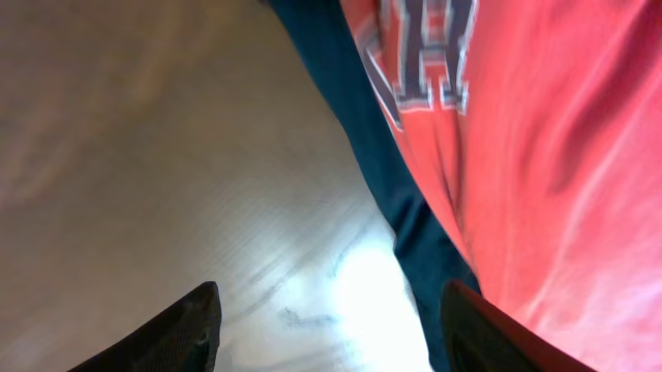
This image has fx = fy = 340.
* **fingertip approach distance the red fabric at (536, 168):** 70mm
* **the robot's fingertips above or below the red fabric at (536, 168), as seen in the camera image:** below
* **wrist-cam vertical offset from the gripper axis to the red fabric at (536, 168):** up 14mm
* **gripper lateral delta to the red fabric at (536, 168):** right 95mm
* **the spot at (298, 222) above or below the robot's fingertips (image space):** above
